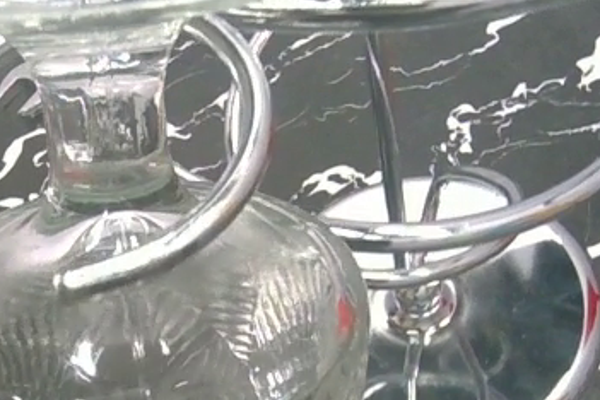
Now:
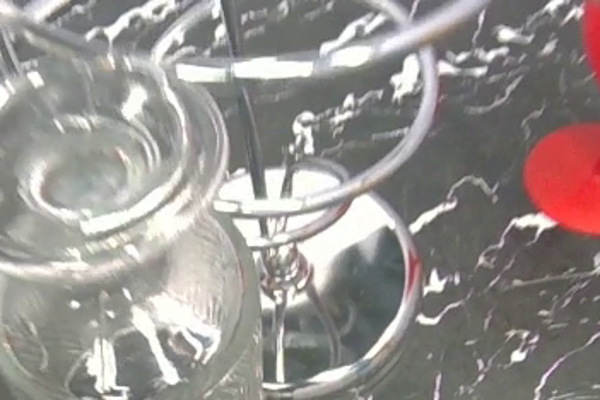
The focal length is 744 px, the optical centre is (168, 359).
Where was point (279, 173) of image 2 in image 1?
[423, 184]
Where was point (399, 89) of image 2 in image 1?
[587, 76]
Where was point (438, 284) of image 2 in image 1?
out of view
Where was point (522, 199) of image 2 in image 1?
out of view
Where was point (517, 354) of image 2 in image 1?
out of view
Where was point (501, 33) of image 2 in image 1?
out of view
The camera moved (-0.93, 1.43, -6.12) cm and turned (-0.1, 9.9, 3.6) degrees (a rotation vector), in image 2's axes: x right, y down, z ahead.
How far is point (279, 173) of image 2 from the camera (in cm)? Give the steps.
In image 1: (423, 184)
Lens distortion: small
Corrected for the turn = (423, 184) rotated by (0.1, -9.9, -3.6) degrees = (275, 179)
Shift in y = 179 - 173 = 6 px, too small to triangulate
Depth by eye ≈ 44.2 cm
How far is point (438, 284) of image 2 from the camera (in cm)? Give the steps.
In image 1: out of view, so can't triangulate
Depth by eye ≈ 39.9 cm
